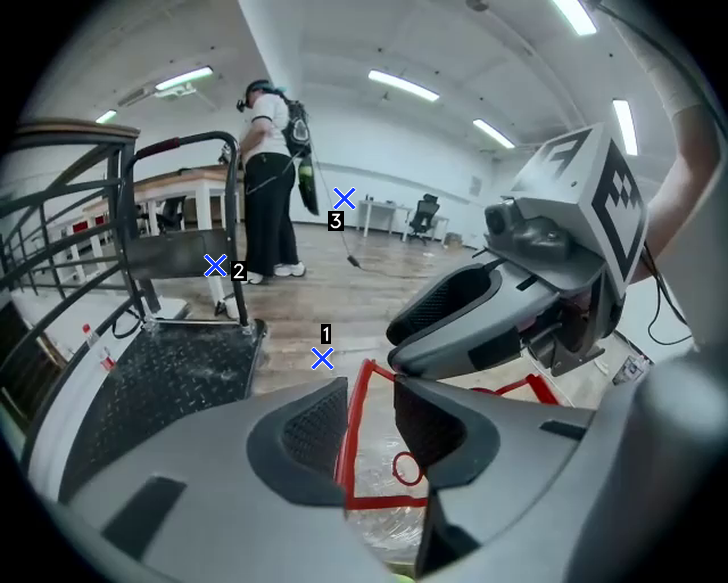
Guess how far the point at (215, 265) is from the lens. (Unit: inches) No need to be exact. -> 16
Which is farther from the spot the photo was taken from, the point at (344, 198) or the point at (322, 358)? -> point at (344, 198)
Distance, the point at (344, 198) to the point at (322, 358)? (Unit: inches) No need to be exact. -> 156
